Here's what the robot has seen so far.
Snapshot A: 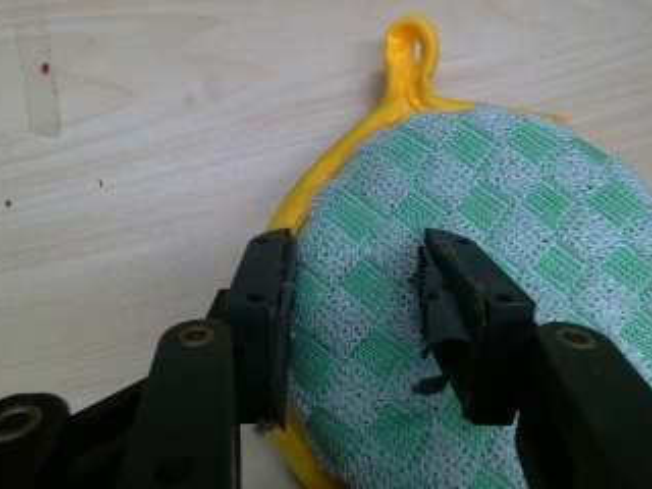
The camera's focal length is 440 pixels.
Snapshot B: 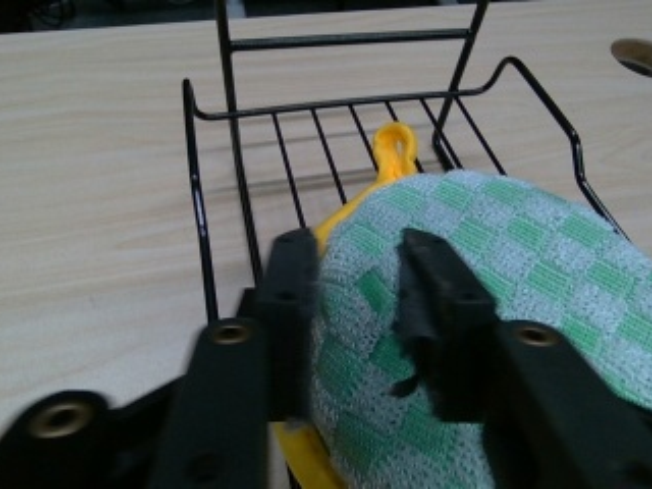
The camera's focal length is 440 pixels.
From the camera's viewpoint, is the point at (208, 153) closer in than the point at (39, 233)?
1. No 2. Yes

1. No

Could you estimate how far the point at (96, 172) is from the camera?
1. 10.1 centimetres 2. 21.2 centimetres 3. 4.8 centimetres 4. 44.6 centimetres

2. 21.2 centimetres

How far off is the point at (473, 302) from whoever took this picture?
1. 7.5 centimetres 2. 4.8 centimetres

1. 7.5 centimetres

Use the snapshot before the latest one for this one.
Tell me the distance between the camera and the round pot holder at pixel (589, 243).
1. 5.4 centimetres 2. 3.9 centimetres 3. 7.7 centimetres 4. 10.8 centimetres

4. 10.8 centimetres

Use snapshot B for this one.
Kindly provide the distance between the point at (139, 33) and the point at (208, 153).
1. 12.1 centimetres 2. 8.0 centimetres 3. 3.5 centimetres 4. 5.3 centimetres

1. 12.1 centimetres

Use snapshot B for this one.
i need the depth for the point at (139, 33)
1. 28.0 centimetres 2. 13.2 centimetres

1. 28.0 centimetres

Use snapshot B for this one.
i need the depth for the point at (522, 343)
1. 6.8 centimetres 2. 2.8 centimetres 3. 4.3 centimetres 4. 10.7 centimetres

1. 6.8 centimetres

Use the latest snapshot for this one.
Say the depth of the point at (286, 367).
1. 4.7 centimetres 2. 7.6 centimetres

2. 7.6 centimetres

